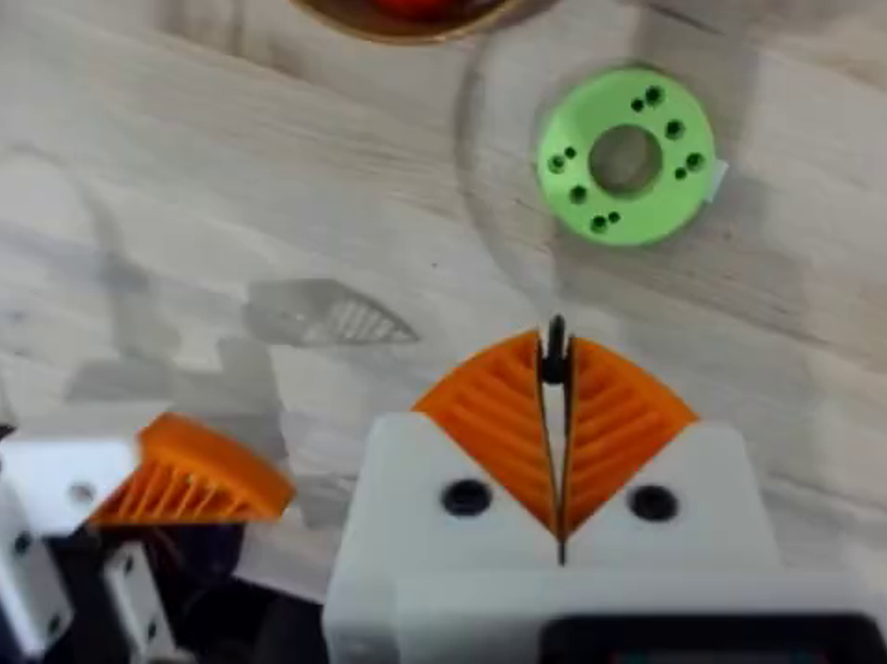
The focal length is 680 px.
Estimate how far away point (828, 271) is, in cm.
37.6
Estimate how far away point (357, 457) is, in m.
0.45
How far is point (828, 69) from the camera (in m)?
0.34
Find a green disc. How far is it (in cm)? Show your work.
Location: (631, 97)
Edges: (564, 222), (691, 95)
Span in pixels = √((691 - 564)² + (222 - 95)²) = 180 px
Physical span ≈ 8.8 cm
Distance = focal length × physical span / span in pixels = 680 × 8.8 / 180 = 33.2 cm
